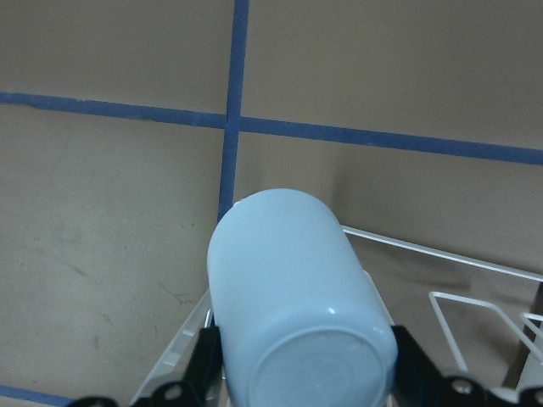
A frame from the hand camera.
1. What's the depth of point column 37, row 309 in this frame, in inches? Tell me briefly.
Approximately 12.3 inches.
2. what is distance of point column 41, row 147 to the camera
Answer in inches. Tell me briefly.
11.4 inches from the camera.
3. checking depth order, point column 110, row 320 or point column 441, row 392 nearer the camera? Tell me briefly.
Point column 441, row 392 is in front.
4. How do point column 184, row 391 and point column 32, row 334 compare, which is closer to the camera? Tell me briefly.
Looks like point column 184, row 391.
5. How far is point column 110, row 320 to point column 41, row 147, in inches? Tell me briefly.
Roughly 5.5 inches.
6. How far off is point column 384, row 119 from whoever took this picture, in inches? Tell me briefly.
Its depth is about 10.3 inches.
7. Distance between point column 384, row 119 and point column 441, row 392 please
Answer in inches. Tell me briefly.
Roughly 7.5 inches in a straight line.
